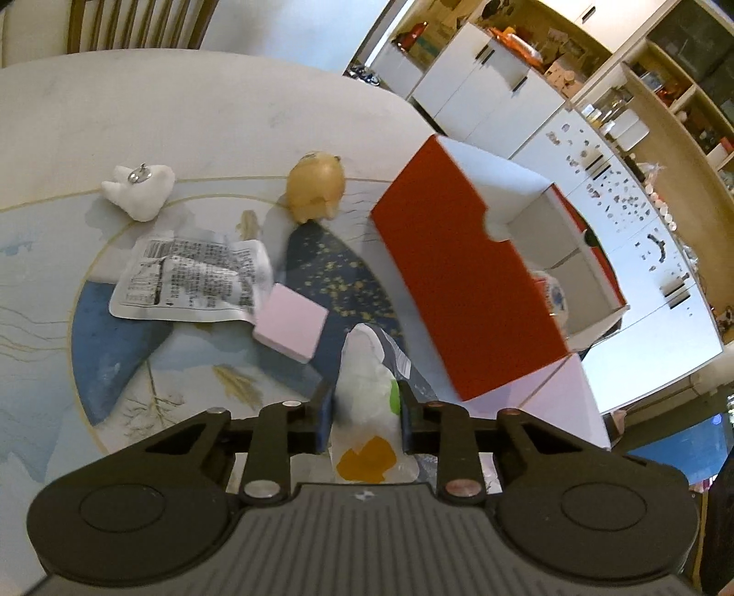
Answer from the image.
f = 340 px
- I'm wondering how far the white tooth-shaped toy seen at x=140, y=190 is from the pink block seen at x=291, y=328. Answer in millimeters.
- approximately 148mm
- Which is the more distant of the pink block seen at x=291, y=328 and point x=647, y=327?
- point x=647, y=327
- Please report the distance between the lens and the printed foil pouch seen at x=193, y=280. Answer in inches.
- approximately 7.7in
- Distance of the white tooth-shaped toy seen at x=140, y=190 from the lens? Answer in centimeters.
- approximately 19.4cm
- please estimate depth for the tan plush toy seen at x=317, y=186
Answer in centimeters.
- approximately 25.9cm
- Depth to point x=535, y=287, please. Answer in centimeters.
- approximately 21.4cm
